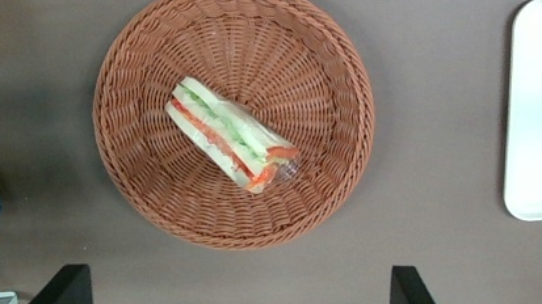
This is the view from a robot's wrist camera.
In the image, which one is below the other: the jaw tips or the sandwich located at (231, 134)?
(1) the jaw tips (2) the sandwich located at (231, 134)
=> 1
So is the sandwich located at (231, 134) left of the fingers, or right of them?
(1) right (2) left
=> 2
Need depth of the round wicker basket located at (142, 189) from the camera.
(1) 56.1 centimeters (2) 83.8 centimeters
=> 1
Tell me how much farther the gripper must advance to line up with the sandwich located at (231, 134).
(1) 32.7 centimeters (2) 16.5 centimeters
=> 1
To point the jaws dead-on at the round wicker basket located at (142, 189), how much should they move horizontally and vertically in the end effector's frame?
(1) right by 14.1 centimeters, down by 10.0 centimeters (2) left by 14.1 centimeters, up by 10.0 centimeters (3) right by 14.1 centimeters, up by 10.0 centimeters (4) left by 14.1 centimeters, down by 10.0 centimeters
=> 4
